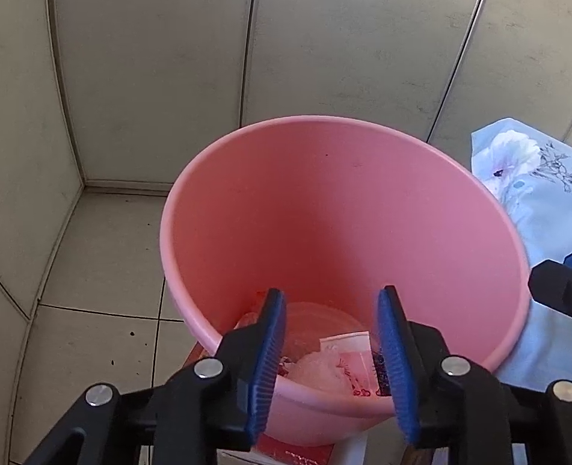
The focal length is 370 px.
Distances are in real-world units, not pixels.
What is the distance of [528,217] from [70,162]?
0.821m

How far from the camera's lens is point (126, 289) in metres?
0.682

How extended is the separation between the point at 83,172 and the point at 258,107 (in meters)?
0.441

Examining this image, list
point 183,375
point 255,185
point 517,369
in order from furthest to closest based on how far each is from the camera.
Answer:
point 255,185 > point 517,369 > point 183,375

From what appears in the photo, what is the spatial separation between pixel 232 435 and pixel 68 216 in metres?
0.827

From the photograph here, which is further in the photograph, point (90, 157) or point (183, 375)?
point (90, 157)

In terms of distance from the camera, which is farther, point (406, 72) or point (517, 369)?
point (406, 72)

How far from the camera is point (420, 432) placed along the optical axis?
0.065 meters

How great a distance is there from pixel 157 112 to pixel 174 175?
0.525 feet

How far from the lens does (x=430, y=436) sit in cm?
6.5

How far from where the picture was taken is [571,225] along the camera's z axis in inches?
9.45

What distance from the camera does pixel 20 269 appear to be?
53.3cm

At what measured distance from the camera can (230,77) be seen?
622mm

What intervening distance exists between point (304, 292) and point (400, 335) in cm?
31.0

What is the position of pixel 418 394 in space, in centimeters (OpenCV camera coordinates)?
(2.8, 3.6, 7.2)

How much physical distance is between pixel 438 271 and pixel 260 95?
0.496 metres

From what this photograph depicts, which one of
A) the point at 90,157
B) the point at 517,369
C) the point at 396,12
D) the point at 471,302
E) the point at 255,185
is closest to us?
the point at 517,369

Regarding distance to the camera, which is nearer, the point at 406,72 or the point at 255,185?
the point at 255,185

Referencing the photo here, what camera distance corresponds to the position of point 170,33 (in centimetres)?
54.8

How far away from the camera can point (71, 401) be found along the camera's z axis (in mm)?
521

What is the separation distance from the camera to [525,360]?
155mm

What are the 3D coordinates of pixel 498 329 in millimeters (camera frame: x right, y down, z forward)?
(116, 57, 177)

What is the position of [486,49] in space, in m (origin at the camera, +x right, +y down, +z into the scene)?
(0.376, -0.348, 0.570)
